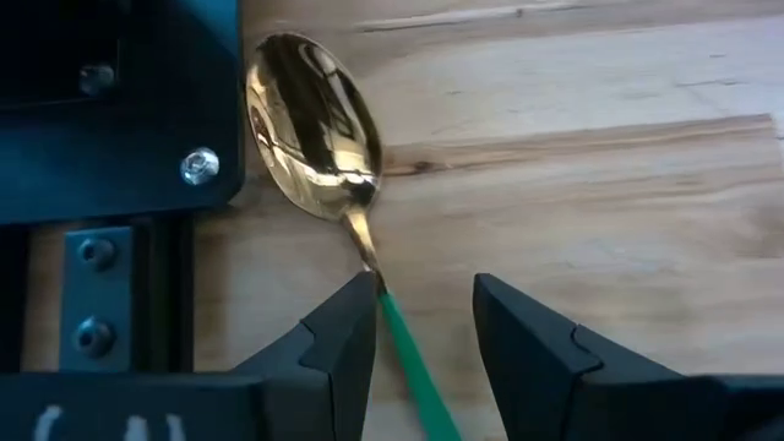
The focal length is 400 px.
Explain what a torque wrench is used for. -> A torque wrench is used to tighten bolts or nuts to a specific torque.
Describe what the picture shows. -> A shiny gold spoon with a green handle lies on a wooden surface, with black gripper fingers in front and dark bolted hardware on the left.
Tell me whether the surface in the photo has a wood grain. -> Yes, the surface has a visible wood grain.
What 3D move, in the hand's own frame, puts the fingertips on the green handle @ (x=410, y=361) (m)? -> 0.005 m left, 0.023 m down and 0.001 m back
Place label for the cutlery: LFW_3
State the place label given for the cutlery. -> LFW_3
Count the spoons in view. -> There is one spoon.
